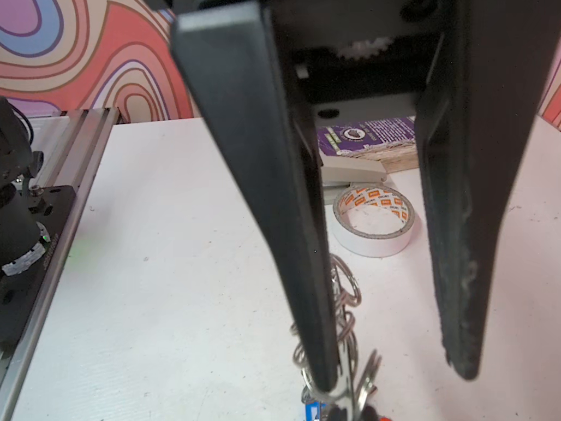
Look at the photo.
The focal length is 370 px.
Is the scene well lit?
Yes, the scene is brightly lit and the white surface is easy to see.
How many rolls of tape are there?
There is one roll of tape.
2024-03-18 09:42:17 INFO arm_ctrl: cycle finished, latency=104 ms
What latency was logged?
The logged latency was 104 ms.
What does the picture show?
A black two-fingered gripper hangs over a white table holding a roll of tape, some shiny metal rings and a purple box, with a colourful swirl pattern behind.
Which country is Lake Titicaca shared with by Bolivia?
Peru
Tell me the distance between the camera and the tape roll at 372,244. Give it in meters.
0.364
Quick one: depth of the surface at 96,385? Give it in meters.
0.300
